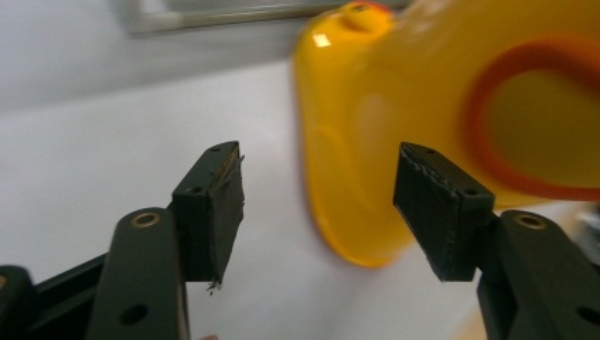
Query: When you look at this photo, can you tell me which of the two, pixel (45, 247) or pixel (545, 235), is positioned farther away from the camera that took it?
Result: Pixel (45, 247)
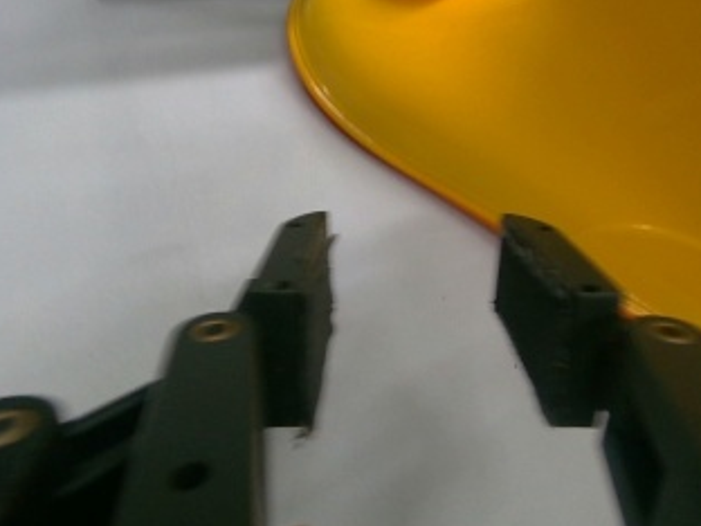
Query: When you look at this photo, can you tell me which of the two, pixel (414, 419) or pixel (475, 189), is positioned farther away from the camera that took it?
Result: Pixel (475, 189)
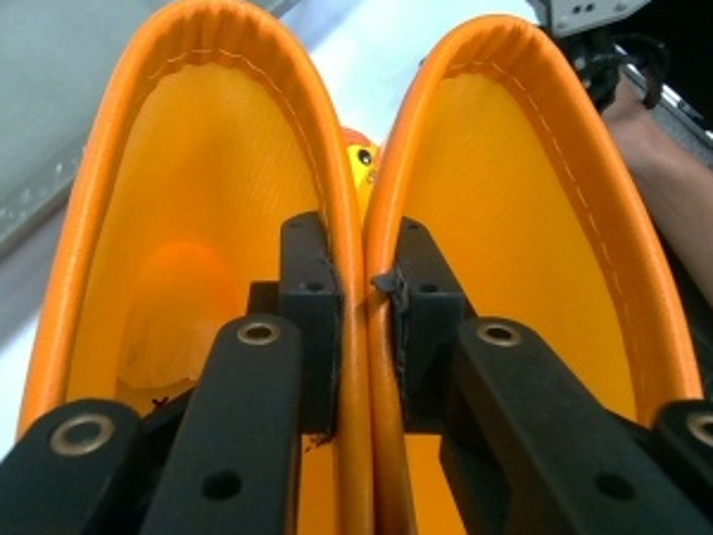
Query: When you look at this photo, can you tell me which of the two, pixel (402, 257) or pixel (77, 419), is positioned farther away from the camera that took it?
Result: Pixel (402, 257)
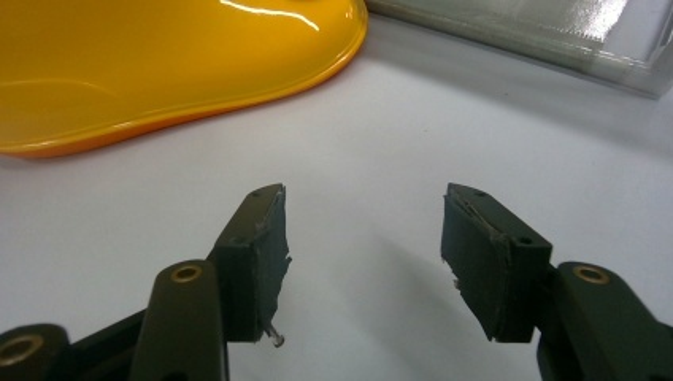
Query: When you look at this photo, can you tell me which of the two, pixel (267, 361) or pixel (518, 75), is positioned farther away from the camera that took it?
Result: Pixel (518, 75)
